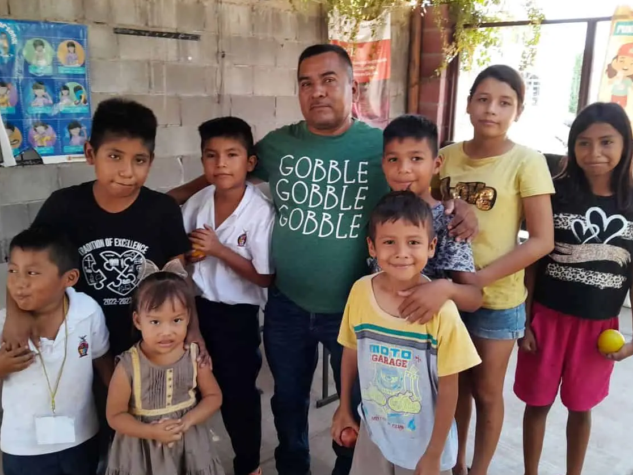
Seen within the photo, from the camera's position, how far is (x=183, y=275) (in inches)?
69.0

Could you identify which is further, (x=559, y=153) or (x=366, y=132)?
(x=559, y=153)

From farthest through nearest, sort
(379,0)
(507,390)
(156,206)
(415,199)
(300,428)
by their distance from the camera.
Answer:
(379,0)
(507,390)
(300,428)
(156,206)
(415,199)

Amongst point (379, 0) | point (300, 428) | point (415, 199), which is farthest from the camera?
point (379, 0)

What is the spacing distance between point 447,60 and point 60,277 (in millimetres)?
4875

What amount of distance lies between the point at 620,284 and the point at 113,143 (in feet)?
5.94

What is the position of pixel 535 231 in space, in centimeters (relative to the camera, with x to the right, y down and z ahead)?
(73, -2, 179)

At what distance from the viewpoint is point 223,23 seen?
4.27 metres

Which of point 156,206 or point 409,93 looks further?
point 409,93

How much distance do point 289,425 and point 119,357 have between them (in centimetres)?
78

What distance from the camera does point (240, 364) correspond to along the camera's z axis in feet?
6.69

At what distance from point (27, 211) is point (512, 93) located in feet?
10.2

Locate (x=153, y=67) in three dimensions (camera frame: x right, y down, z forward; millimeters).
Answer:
(-1189, -1238, 3941)

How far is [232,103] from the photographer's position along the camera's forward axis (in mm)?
4434

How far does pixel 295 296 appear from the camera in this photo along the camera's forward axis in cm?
196

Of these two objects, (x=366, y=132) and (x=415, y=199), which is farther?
(x=366, y=132)

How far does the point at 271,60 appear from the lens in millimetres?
4633

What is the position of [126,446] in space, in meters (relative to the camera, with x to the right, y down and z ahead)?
(-0.57, 0.62, 1.65)

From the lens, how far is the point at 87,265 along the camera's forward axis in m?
1.73

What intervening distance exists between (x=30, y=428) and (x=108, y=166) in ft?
2.65

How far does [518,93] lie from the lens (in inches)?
72.4

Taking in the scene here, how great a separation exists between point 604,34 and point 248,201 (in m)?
4.34

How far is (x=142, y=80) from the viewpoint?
12.8 feet
